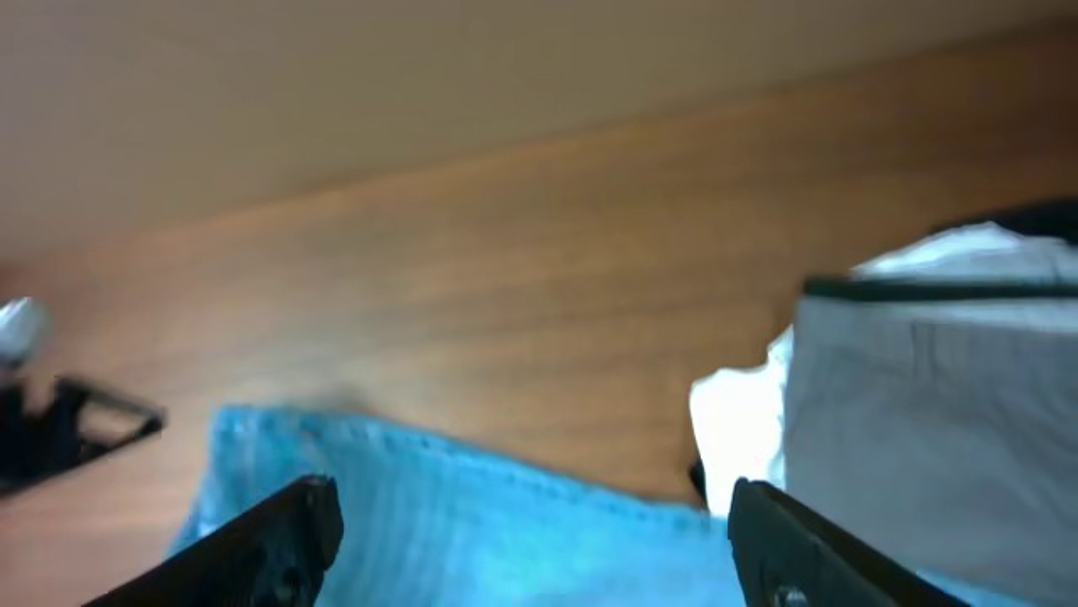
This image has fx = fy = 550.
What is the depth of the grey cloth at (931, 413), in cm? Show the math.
Real size ≈ 19.0 cm
Opposite edges: (930, 566), (932, 303)
Apparent size = √((932 − 930)² + (566 − 303)²) = 263 px
Depth = focal length × real size / apparent size = 550 × 19.0 / 263 = 39.7 cm
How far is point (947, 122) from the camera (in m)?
0.50
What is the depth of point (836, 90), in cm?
54.4
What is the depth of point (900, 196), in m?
0.48
